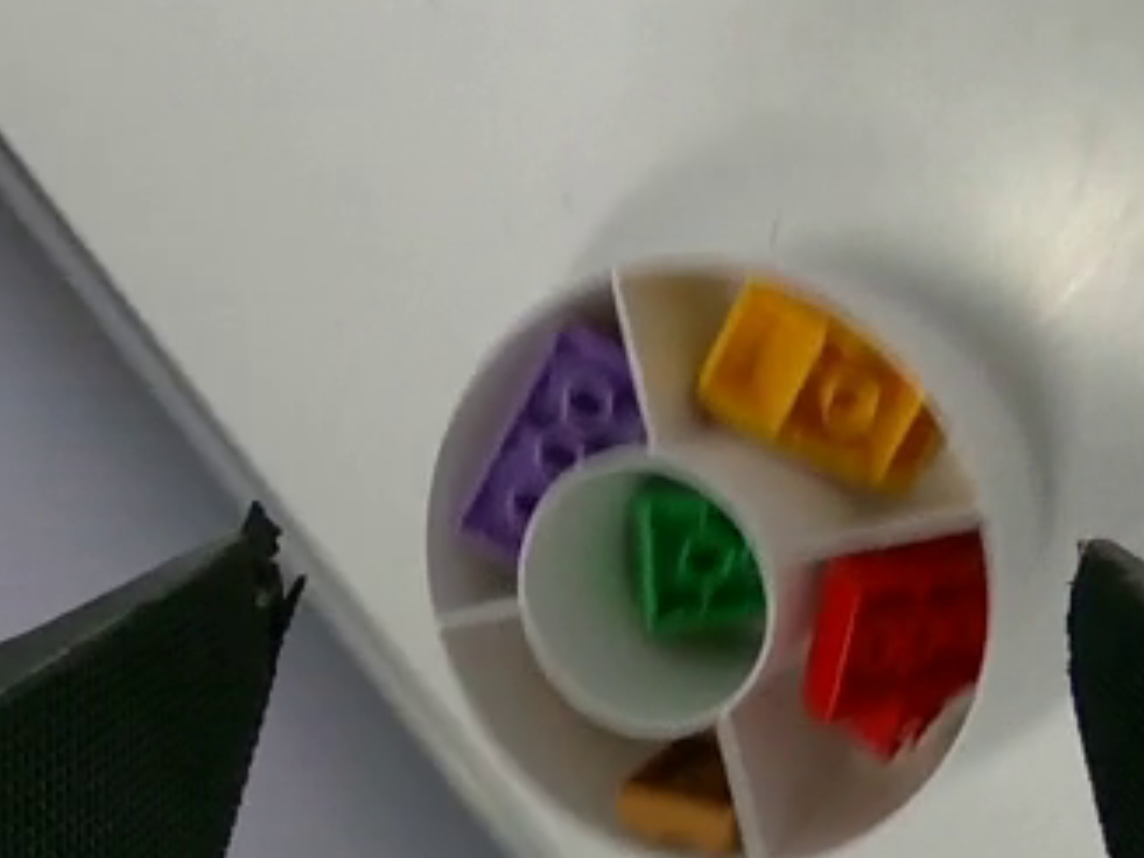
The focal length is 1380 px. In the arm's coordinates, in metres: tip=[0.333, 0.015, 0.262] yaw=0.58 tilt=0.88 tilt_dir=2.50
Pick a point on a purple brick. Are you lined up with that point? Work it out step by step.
Purple brick: pixel (575, 407)
Going straight down, the gripper lands at: (1065, 403)
Gap right in the picture: about -0.111 m
Gap up in the picture: about 0.000 m
Picture right, in the arm's axes = (cos(yaw), sin(yaw)) = (cos(0.58), sin(0.58)) = (0.836, 0.548)
Picture up, in the arm's axes = (-sin(yaw), cos(yaw)) = (-0.548, 0.836)
Move = gap right * picture right + gap up * picture up = -0.111 * (0.836, 0.548) + 0.000 * (-0.548, 0.836) = (-0.093, -0.061) m
Target = tip + move = (0.333, 0.015) + (-0.093, -0.061) = (0.240, -0.046) m
Distance to move = sqrt((-0.093)^2 + (-0.061)^2) = 0.111 m
Lined up (within 0.02 m)? 0.111 >= 0.02, so no
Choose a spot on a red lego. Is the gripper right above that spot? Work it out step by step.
Red lego: pixel (893, 653)
Going straight down, the gripper lands at: (1065, 403)
Gap right in the picture: about -0.025 m
Gap up in the picture: about -0.054 m
Picture right, in the arm's axes = (cos(yaw), sin(yaw)) = (cos(0.58), sin(0.58)) = (0.836, 0.548)
Picture up, in the arm's axes = (-sin(yaw), cos(yaw)) = (-0.548, 0.836)
Move = gap right * picture right + gap up * picture up = -0.025 * (0.836, 0.548) + (-0.054) * (-0.548, 0.836) = (0.009, -0.059) m
Target = tip + move = (0.333, 0.015) + (0.009, -0.059) = (0.342, -0.044) m
Distance to move = sqrt(0.009^2 + (-0.059)^2) = 0.060 m
Lined up (within 0.02 m)? 0.060 >= 0.02, so no
